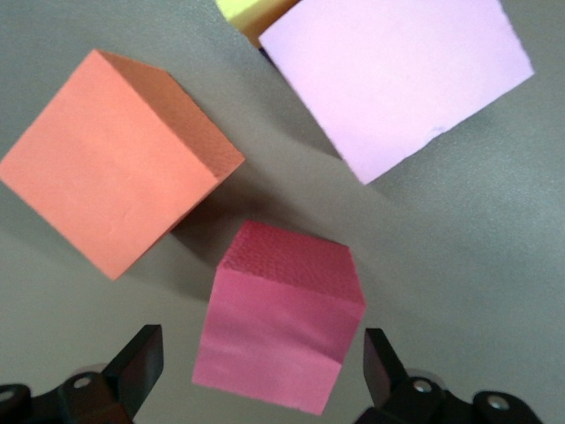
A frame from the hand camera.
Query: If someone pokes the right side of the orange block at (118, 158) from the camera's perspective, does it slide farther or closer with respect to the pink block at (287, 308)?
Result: Farther.
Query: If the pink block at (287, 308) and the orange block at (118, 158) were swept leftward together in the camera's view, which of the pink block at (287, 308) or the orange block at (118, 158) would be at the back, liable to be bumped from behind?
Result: The pink block.
